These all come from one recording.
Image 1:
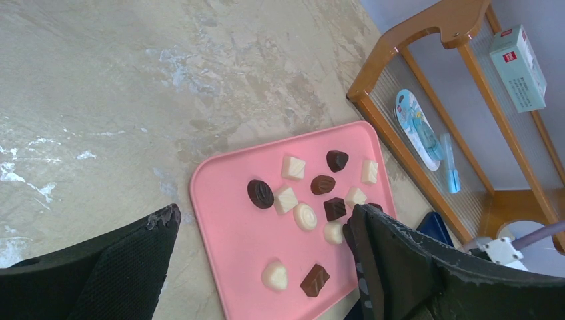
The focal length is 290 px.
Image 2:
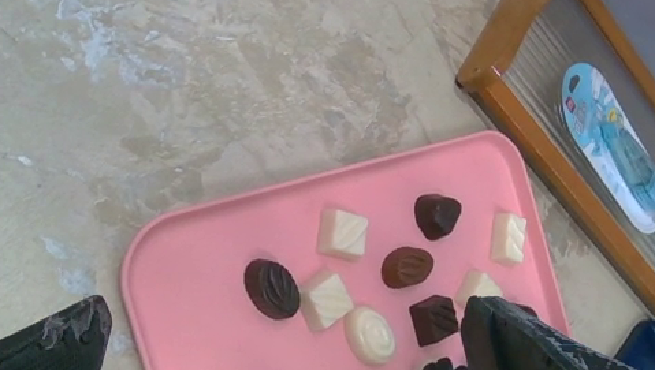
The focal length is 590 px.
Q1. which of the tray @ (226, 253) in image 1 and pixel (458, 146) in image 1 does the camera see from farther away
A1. Pixel (458, 146) in image 1

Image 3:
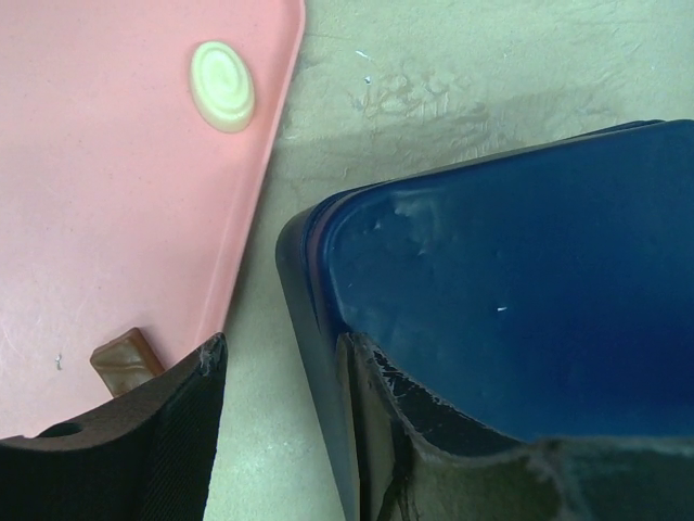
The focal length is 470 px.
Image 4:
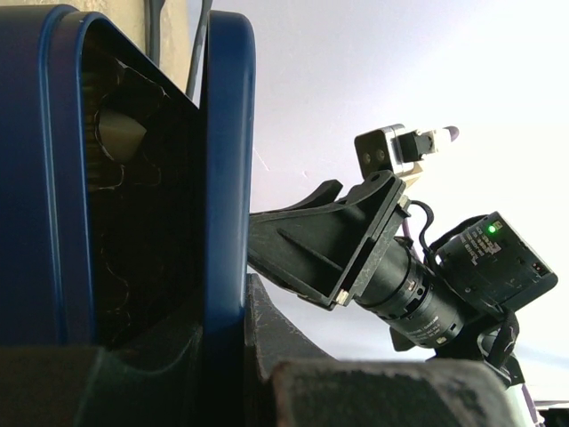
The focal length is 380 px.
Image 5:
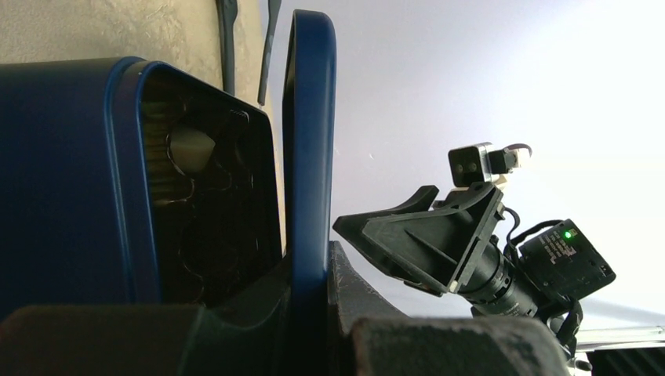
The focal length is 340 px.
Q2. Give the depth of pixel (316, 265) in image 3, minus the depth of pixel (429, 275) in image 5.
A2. -10.0 cm

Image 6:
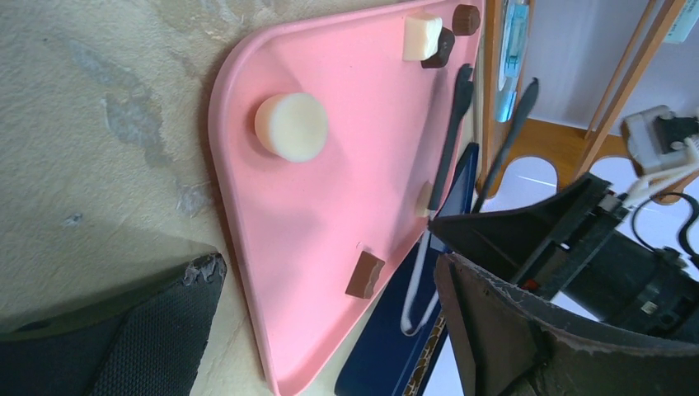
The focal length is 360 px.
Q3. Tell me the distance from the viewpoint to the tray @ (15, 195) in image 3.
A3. 17.8 cm

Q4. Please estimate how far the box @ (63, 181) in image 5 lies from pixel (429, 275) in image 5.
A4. 22.6 cm

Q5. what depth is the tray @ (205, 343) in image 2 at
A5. 29.6 cm

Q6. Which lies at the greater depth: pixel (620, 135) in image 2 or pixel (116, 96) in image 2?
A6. Pixel (620, 135) in image 2

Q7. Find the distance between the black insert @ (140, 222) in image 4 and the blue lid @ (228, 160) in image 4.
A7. 8.9 cm

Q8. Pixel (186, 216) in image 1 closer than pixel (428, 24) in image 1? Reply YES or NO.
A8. YES

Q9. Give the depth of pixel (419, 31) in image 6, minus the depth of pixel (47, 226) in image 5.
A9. 13.0 cm

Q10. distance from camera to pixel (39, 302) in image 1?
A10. 6.4 cm

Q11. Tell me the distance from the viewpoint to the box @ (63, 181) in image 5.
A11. 8.9 cm

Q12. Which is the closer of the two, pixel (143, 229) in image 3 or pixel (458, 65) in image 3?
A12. Pixel (143, 229) in image 3

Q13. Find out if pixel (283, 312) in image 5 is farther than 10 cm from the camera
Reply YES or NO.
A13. NO

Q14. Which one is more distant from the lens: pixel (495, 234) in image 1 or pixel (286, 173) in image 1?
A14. Pixel (495, 234) in image 1

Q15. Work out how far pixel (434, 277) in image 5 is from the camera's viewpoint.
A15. 26.2 cm

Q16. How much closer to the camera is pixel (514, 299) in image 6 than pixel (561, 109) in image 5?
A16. 49.2 cm

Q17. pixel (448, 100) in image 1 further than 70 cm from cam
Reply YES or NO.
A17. NO

